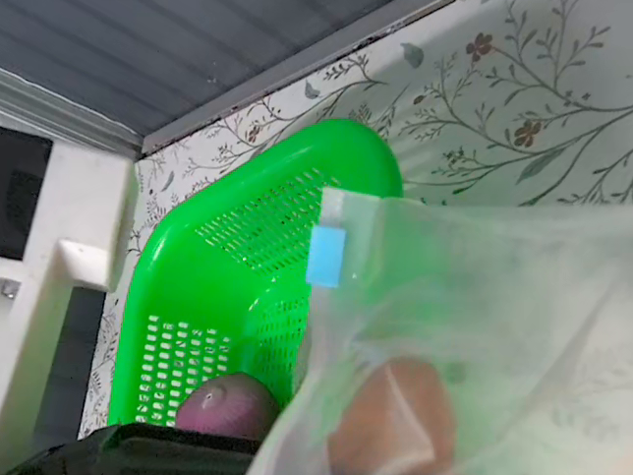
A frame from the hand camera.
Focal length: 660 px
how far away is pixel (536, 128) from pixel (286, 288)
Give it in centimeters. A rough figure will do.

Roughly 21cm in a straight line.

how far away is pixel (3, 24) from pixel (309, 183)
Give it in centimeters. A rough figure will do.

Roughly 43cm in a straight line.

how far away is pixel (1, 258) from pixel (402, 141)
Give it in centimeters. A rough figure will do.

Roughly 35cm in a straight line.

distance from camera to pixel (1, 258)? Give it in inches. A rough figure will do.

Roughly 6in from the viewpoint.

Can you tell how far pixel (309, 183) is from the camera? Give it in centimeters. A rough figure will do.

It's roughly 40cm from the lens.

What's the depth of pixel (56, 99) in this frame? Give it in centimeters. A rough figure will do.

Maybe 78cm.

